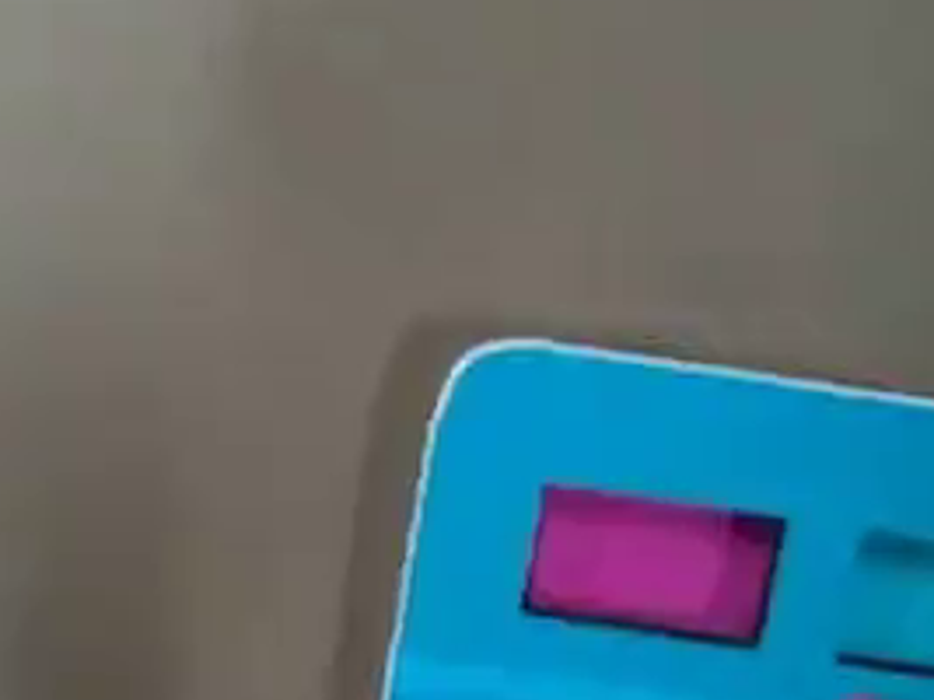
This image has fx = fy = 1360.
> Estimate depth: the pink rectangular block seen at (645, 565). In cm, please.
Its depth is about 14.0 cm.
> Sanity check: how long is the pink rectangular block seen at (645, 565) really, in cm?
That's around 2.5 cm.
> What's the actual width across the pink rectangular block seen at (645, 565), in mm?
Best guess: 14 mm.
